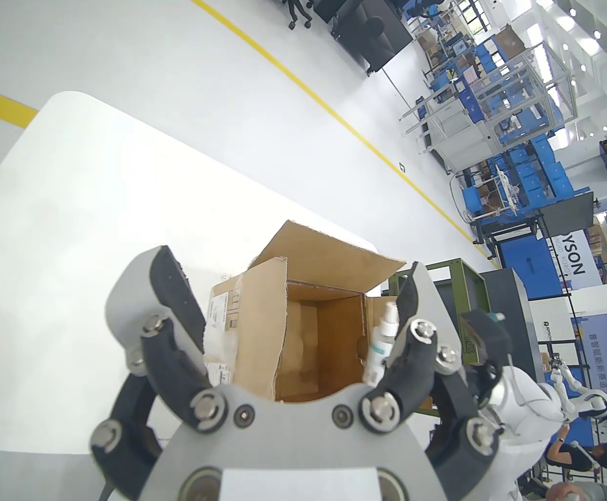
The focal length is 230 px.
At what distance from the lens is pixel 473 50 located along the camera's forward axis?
16.781ft

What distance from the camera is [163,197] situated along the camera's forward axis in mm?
464

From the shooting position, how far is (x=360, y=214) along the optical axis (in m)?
2.10

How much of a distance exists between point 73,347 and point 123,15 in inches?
68.75

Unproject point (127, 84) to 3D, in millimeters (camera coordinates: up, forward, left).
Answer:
(812, 1046, 861)

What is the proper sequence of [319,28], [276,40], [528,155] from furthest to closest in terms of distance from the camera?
[528,155] → [319,28] → [276,40]

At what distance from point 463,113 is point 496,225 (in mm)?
2486

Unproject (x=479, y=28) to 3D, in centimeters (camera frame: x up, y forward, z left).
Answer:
(548.0, 526.1, -435.7)

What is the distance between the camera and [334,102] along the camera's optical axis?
2319mm

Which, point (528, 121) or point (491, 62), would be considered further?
point (491, 62)

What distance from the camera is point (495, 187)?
173.08 inches

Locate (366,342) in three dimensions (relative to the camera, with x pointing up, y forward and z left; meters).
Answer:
(-0.201, 0.508, -0.139)

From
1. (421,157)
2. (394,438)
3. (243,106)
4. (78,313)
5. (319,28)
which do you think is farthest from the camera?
(421,157)

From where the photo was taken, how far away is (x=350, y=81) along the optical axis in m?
2.71

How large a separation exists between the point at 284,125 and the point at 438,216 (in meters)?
2.82

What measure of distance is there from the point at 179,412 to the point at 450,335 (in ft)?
0.32

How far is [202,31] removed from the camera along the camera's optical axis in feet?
4.71

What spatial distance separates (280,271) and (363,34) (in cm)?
365.8

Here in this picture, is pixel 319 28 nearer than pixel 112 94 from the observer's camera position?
No

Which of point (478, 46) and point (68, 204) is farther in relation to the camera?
point (478, 46)

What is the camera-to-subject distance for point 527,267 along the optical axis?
15.445 ft

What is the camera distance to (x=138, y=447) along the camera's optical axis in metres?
0.07

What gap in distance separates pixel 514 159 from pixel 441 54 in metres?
3.37
